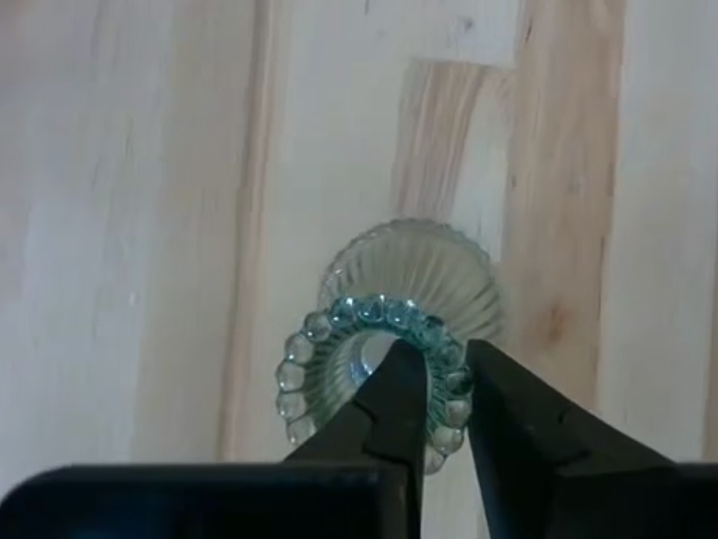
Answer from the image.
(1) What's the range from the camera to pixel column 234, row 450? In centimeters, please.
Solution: About 18.0 centimeters.
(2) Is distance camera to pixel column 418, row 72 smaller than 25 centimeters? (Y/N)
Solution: Y
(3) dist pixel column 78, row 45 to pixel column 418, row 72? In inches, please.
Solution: 4.4 inches or so.
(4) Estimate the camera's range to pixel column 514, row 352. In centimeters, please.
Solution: 17.3 centimeters.
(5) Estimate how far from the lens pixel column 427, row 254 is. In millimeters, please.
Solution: Maybe 163 millimeters.
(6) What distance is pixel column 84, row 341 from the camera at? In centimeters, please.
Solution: Close to 17.9 centimeters.
